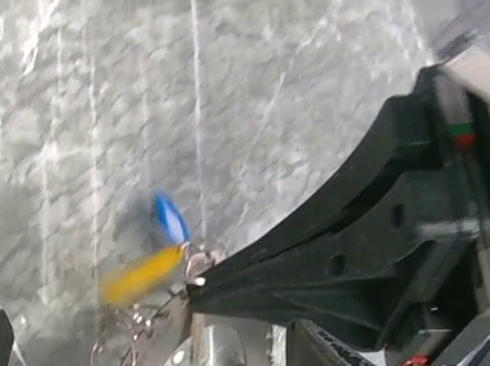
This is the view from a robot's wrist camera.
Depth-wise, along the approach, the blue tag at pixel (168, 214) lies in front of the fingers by 14.1 cm.
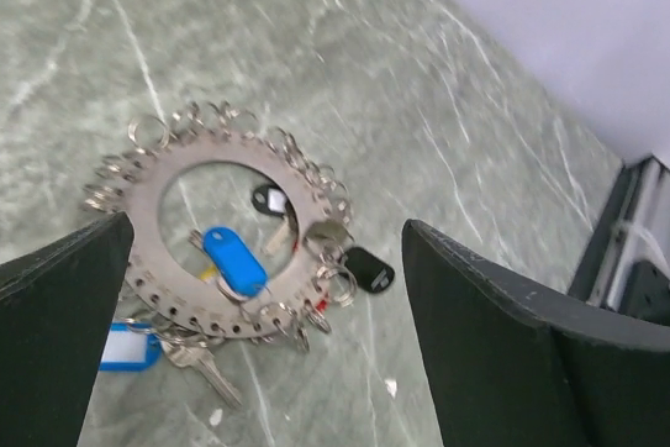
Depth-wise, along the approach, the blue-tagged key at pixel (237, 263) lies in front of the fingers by 4.9 cm.
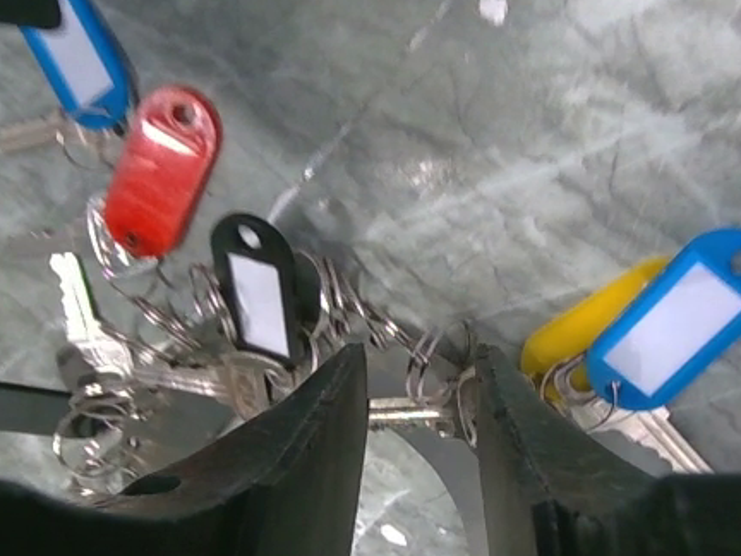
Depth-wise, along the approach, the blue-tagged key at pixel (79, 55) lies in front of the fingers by 7.3 cm.
